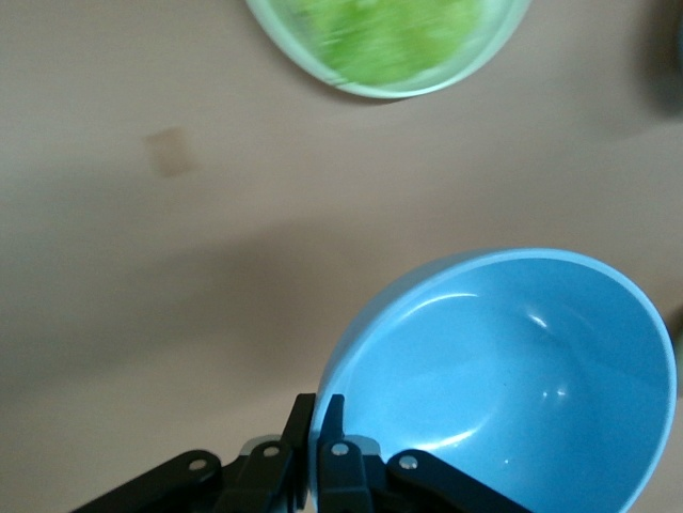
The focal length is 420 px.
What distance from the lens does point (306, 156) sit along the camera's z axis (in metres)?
0.299

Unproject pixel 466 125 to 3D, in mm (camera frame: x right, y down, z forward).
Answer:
(95, -105, 320)

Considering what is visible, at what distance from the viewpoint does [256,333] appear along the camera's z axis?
0.333 m

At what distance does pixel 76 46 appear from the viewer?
0.809 ft

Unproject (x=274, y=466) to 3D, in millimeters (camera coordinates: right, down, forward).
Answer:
(-19, 55, 109)

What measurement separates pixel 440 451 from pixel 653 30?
0.373 metres

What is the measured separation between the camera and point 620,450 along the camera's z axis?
14.9 centimetres

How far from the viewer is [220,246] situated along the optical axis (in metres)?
0.304

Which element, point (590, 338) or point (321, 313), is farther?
point (321, 313)

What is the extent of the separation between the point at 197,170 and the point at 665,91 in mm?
391

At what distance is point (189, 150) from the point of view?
27.9 cm

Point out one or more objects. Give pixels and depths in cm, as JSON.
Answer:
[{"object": "blue bowl", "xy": [512, 375], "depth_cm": 16.9}]

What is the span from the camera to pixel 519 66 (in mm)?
315

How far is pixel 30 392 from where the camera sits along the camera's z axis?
30.4 centimetres

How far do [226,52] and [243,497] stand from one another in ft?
0.861

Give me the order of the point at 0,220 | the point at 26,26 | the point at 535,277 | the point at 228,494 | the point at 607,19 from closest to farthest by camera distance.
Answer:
the point at 228,494 → the point at 535,277 → the point at 26,26 → the point at 0,220 → the point at 607,19

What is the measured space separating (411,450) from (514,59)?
1.009ft

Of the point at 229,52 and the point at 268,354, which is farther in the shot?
the point at 268,354
